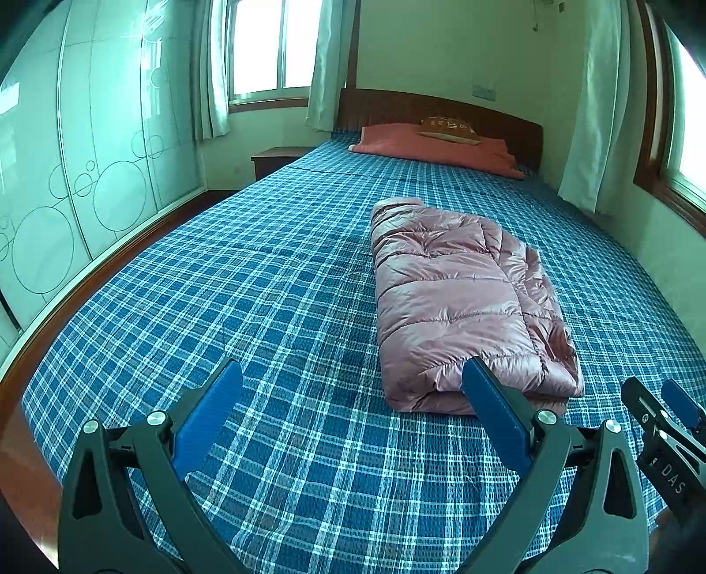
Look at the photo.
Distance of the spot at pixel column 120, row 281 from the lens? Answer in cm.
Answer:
Approximately 37.6 cm
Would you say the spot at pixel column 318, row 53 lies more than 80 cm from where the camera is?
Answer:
Yep
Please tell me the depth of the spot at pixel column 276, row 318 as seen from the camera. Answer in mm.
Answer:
Approximately 343 mm
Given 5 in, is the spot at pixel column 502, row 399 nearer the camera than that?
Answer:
Yep
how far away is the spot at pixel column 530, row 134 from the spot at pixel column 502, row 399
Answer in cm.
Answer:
Approximately 217.6 cm
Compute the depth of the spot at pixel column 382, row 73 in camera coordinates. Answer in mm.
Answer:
Approximately 1500 mm
